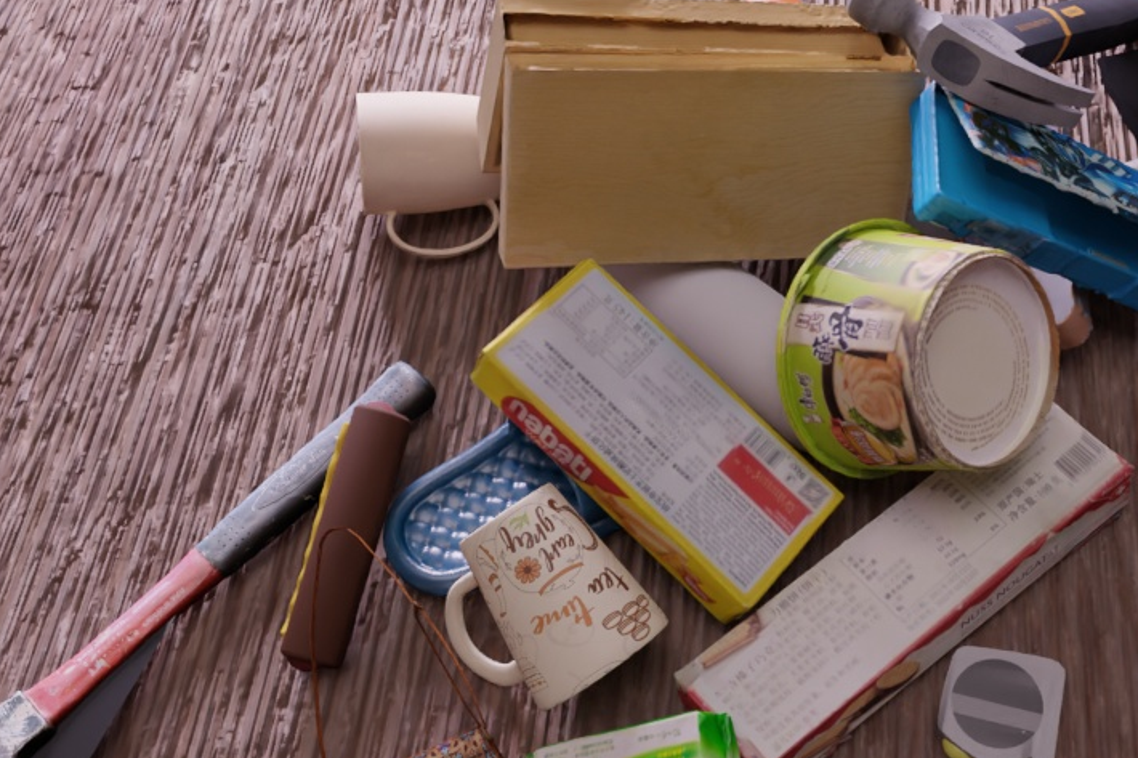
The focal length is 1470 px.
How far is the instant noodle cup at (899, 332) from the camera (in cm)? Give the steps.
Edge pixels: (775, 348), (1059, 348)
Actual size ≈ 15.4 cm
Size in pixels = 1059 − 775 = 284 px
Depth = focal length × actual size ÷ size in pixels = 1470 × 15.4 ÷ 284 = 79.7 cm
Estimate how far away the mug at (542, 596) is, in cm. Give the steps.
Edge pixels: (473, 532), (601, 679)
Actual size ≈ 10.5 cm
Size in pixels = √((601 − 473)² + (679 − 532)²) = 195 px
Depth = focal length × actual size ÷ size in pixels = 1470 × 10.5 ÷ 195 = 79.2 cm
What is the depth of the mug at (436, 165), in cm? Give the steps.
Edge pixels: (427, 91), (427, 259)
Actual size ≈ 11.2 cm
Size in pixels = 259 − 91 = 168 px
Depth = focal length × actual size ÷ size in pixels = 1470 × 11.2 ÷ 168 = 98.0 cm
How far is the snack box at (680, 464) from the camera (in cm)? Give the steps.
Edge pixels: (525, 311), (788, 565)
Actual size ≈ 20.4 cm
Size in pixels = √((788 − 525)² + (565 − 311)²) = 366 px
Depth = focal length × actual size ÷ size in pixels = 1470 × 20.4 ÷ 366 = 81.9 cm
